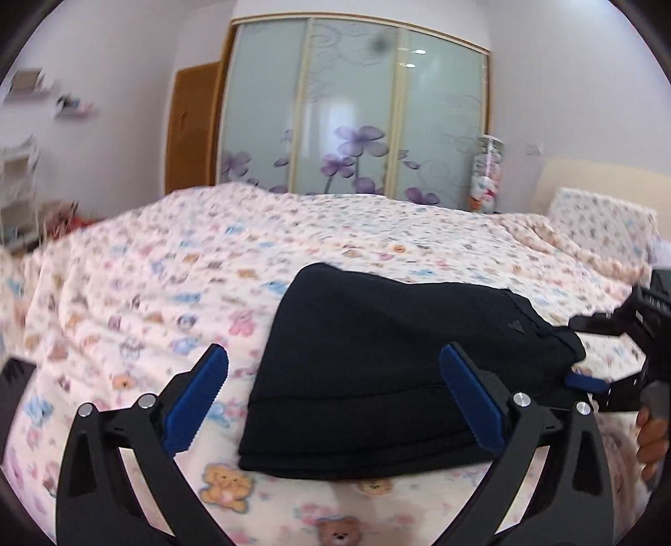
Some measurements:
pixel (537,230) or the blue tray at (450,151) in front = Not visible
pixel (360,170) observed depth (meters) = 2.10
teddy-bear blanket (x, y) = (138,294)
